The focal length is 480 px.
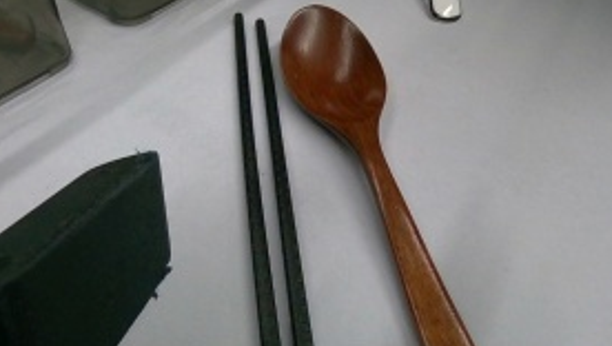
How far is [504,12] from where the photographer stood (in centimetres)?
25.5

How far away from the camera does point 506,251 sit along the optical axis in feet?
0.52

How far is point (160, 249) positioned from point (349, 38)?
141mm

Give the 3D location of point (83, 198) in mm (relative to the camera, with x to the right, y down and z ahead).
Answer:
(-31, 3, 70)

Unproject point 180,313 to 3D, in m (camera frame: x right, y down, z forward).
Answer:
(-0.034, 0.039, 0.140)

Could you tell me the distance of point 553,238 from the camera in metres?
0.16

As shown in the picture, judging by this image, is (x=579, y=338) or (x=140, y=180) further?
(x=579, y=338)

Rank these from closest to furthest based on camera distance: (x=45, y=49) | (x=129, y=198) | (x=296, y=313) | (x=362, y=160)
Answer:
(x=129, y=198) < (x=296, y=313) < (x=362, y=160) < (x=45, y=49)

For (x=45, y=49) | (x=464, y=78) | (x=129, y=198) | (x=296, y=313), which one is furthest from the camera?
(x=464, y=78)

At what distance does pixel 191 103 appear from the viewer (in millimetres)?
193

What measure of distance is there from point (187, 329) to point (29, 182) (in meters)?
0.07

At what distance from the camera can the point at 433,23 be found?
0.24 m

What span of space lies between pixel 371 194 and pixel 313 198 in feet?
0.07

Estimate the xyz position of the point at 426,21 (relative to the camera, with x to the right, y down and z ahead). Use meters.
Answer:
(0.064, -0.080, 0.243)

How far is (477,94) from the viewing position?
20.9cm

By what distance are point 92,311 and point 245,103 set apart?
0.429ft

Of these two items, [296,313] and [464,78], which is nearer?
[296,313]

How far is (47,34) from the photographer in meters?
0.19

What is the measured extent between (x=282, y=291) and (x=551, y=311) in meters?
0.08

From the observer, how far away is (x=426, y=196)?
0.17 metres

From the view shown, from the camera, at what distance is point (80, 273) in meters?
0.07

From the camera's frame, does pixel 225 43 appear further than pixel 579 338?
Yes

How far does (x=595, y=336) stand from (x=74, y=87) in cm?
20.4
